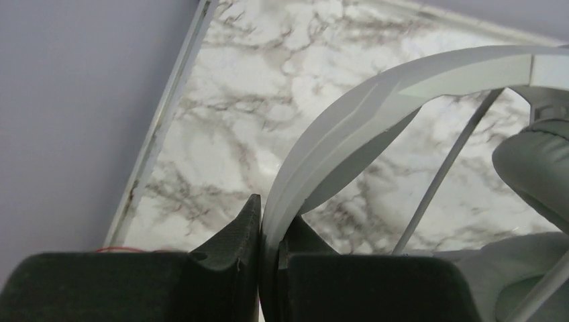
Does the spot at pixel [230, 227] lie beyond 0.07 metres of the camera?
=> yes
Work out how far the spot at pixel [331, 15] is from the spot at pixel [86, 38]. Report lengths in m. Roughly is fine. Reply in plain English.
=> They're about 0.32 metres apart.
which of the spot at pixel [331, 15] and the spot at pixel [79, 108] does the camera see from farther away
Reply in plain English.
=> The spot at pixel [331, 15] is deeper.
